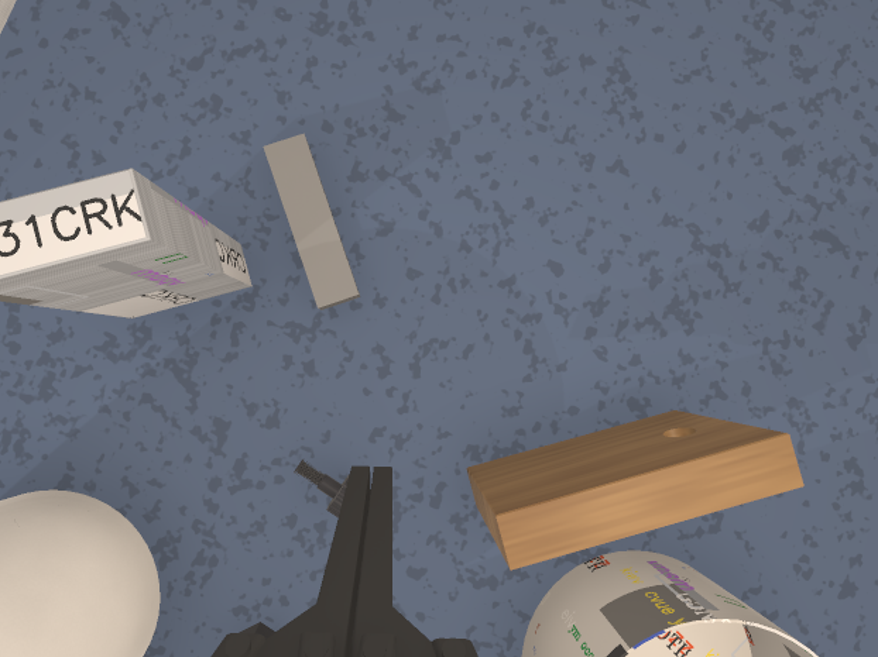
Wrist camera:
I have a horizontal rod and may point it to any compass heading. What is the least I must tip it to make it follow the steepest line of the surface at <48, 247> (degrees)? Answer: 0
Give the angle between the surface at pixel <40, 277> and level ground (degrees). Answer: 90
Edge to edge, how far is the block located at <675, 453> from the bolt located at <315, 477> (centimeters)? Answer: 5
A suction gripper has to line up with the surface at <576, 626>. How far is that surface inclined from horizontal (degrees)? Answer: 89
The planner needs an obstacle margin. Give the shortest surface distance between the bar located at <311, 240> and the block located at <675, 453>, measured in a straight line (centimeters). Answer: 10
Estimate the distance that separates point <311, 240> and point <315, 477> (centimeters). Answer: 11
